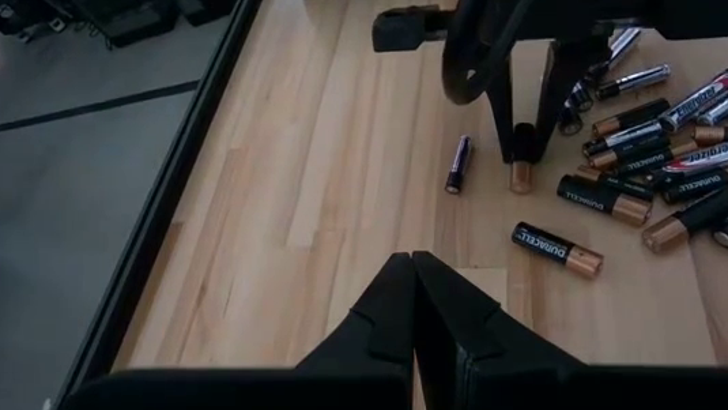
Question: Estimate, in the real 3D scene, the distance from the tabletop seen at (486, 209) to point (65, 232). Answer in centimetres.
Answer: approx 214.3 centimetres

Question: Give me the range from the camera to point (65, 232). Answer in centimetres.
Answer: It's 191.6 centimetres away.

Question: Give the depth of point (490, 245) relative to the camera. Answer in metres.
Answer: 0.272 metres.

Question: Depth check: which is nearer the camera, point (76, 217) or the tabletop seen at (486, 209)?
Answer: It looks like the tabletop seen at (486, 209) is nearer.

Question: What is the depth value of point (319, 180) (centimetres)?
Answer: Close to 35.5 centimetres.

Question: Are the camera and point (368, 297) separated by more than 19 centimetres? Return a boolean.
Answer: false

